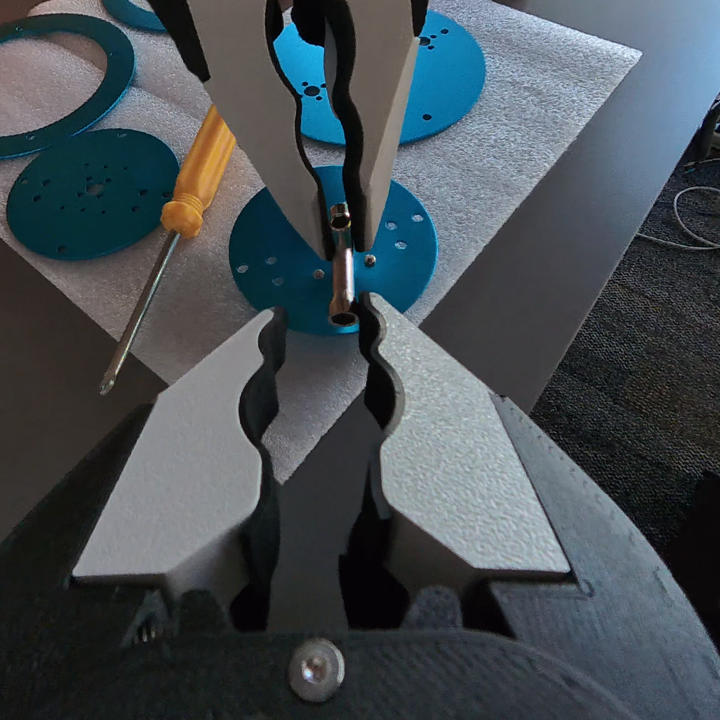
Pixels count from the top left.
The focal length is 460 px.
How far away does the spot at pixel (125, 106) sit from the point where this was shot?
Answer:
The range from the camera to the spot at pixel (125, 106) is 22.9 cm.
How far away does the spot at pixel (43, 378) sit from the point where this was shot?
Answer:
The range from the camera to the spot at pixel (43, 378) is 16.7 cm.
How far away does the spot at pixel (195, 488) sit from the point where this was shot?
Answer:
The range from the camera to the spot at pixel (195, 488) is 7.4 cm.
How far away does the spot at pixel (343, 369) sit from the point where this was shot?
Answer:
The range from the camera to the spot at pixel (343, 369) is 16.9 cm.
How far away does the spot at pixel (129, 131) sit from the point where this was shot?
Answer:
The range from the camera to the spot at pixel (129, 131) is 21.9 cm.
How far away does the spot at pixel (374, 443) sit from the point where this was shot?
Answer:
The range from the camera to the spot at pixel (374, 443) is 16.0 cm.
